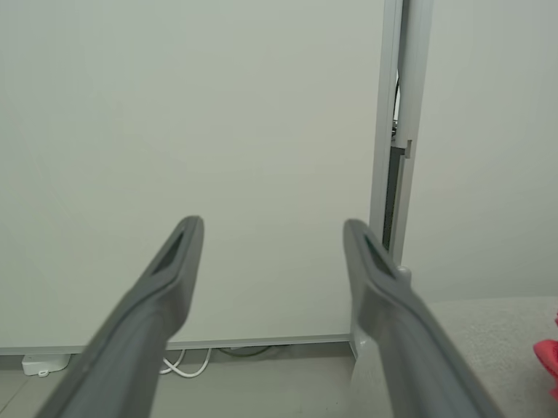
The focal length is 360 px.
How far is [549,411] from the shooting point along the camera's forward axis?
27.0 centimetres

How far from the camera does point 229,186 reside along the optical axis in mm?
655

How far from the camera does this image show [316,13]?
56.5cm

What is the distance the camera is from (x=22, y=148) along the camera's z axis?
2.013 ft

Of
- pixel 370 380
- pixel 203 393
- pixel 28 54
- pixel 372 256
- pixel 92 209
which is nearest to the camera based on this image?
pixel 372 256

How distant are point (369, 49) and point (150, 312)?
614mm

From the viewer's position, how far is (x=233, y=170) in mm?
646

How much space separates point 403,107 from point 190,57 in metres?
0.372

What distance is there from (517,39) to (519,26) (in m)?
0.020

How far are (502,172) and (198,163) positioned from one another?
568 millimetres

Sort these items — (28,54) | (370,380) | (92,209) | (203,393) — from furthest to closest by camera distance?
(203,393) > (92,209) > (28,54) > (370,380)

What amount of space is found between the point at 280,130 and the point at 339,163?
0.407ft

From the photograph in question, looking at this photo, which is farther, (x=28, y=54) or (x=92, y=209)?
(x=92, y=209)

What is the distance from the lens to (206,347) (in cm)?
77.2

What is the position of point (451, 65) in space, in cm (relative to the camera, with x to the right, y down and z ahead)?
(29.1, -24.3, 59.9)

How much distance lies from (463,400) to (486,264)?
0.794 meters

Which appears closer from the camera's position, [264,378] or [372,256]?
[372,256]

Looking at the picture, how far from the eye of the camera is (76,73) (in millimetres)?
578

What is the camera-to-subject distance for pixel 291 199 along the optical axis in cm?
67.0

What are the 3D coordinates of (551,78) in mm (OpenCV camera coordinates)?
(475, -228, 610)

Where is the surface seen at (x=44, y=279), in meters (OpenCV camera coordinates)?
(-0.472, 0.142, 0.700)

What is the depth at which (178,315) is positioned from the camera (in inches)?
3.36

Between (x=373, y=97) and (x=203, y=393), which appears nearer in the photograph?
(x=373, y=97)
